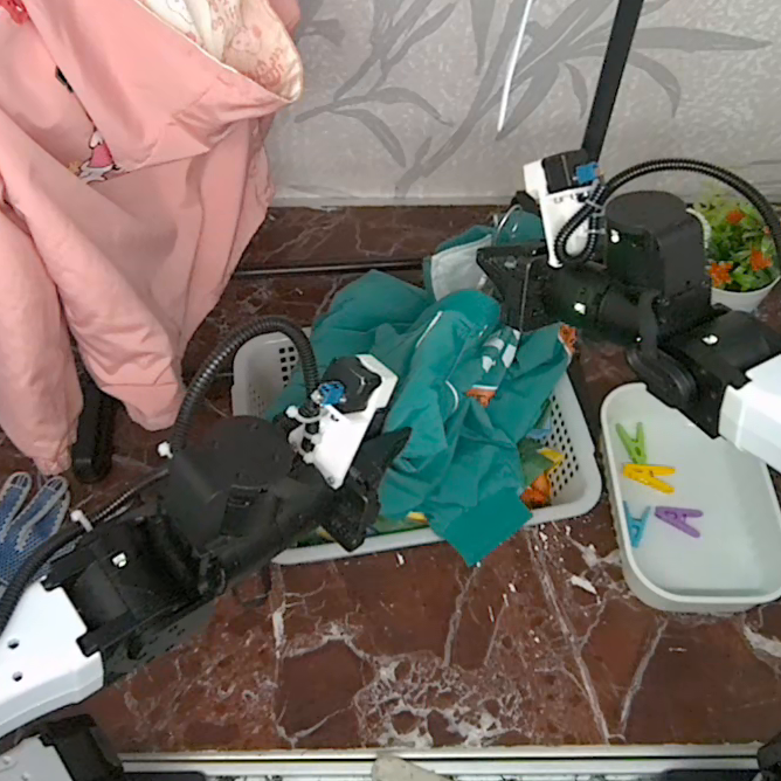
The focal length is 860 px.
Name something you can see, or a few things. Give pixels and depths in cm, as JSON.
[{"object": "teal green jacket", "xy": [455, 365], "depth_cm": 72.7}, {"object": "yellow clothespin", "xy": [637, 471], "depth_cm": 95.2}, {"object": "rainbow striped jacket", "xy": [537, 462], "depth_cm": 88.0}, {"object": "green clothespin", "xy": [635, 444], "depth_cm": 97.6}, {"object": "potted artificial flower plant", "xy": [745, 250], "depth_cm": 98.3}, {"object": "white plastic tray", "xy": [702, 524], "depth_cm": 92.8}]
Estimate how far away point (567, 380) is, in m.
0.92
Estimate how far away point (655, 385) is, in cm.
60.9
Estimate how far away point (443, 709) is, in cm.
81.1
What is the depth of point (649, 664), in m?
0.84
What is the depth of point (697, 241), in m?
0.60
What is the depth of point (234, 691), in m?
0.82
